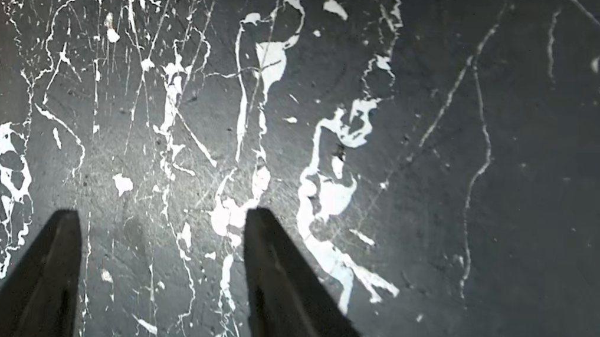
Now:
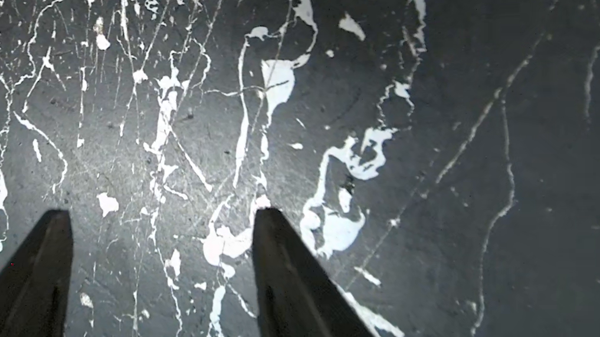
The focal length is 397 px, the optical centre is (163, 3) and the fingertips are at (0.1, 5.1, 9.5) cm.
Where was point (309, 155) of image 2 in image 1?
[303, 128]
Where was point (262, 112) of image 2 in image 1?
[258, 90]
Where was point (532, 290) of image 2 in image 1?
[513, 242]
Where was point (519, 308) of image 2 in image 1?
[502, 259]
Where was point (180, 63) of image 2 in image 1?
[183, 50]
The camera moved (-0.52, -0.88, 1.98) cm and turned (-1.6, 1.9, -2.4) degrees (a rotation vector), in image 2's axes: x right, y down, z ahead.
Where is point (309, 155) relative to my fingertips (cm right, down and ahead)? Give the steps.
Match in image 1: (303, 128)
Lens distortion: small
With the camera's turn undone = (303, 128) rotated by (1.6, -1.9, 2.4) degrees = (282, 120)
Disparity in y = 120 - 155 = -35 px
Pixels from centre = 120 - 3 = 117 px
Depth = (focal length * move down - pixels from centre * move ahead) / disparity = (397 * (-0.88) - 117 * 1.98) / (-35) = (-349.36 - 231.66) / (-35) = -581.02 / (-35) = 16.6 cm
Right of the camera: about 6.1 cm
Down from the camera: about 6.0 cm
Offset = (right, down, depth) - fingertips = (6.1, 6.0, 16.6) - (0.1, 5.1, 9.5) = (6.0, 0.9, 7.1) cm
Would closing now pinch that exact spot? no
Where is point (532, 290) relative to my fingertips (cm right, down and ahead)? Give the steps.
Match in image 1: (513, 242)
Lens distortion: small
With the camera's turn undone = (513, 242) rotated by (1.6, -1.9, 2.4) degrees = (475, 234)
Disparity in x = 475 - 532 = -57 px
Pixels from centre = 475 - 163 = 312 px
Depth = (focal length * move right - pixels from centre * move ahead) / disparity = (397 * (-0.52) - 312 * 1.98) / (-57) = (-206.44 - 617.76) / (-57) = -824.2 / (-57) = 14.5 cm
Right of the camera: about 13.6 cm
Down from the camera: about 9.8 cm
Offset = (right, down, depth) - fingertips = (13.6, 9.8, 14.5) - (0.1, 5.1, 9.5) = (13.5, 4.7, 5.0) cm
Would closing now pinch that exact spot? no
